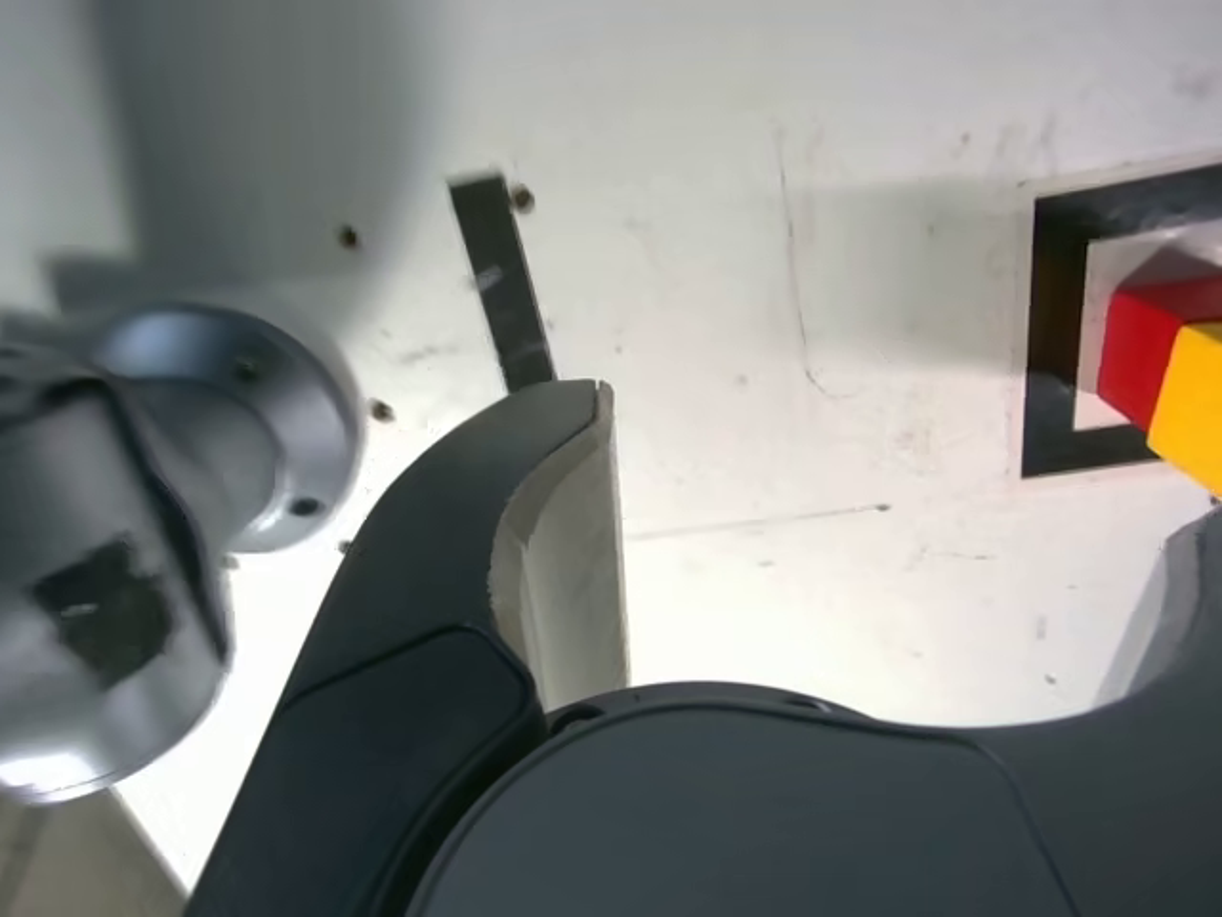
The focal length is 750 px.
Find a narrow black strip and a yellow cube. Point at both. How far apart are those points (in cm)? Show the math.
Narrow black strip: pixel (482, 199), depth ≈ 25.6 cm
Yellow cube: pixel (1186, 428), depth ≈ 22.3 cm
Offset in the image plane ≈ 23.2 cm
Depth offset = 25.6 - 22.3 = 3.3 cm
Straight-line distance = √(offset in the image plane² + depth offset²) = √(23.2² + 3.3²) = 23.4 cm
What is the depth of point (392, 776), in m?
0.062
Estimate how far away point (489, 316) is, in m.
0.274
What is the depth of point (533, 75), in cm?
23.7
